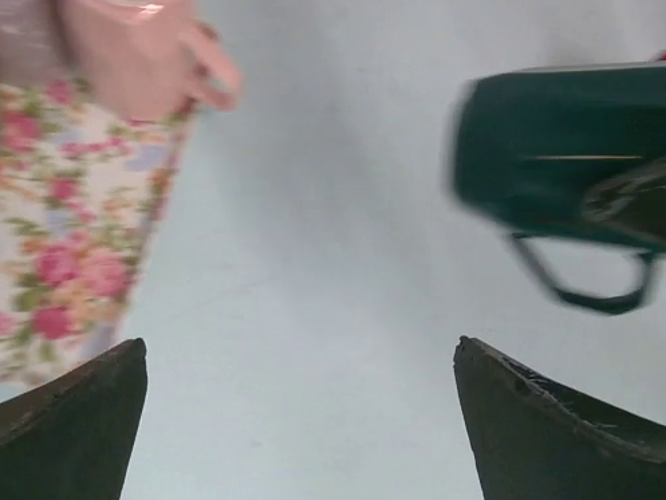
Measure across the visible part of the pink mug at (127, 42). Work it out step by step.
True size ≈ 8.9 cm
Edges: (70, 42), (215, 42)
Size in pixels = 215 − 70 = 145 px
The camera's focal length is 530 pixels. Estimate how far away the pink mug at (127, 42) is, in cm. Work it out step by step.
Distance from the camera = focal length × true size / size in pixels = 530 × 8.9 / 145 = 32.5 cm
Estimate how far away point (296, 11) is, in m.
0.433
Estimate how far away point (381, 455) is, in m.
0.416
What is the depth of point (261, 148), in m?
0.415
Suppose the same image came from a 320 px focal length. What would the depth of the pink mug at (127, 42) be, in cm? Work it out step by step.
Distance from the camera = focal length × true size / size in pixels = 320 × 8.9 / 145 = 19.6 cm
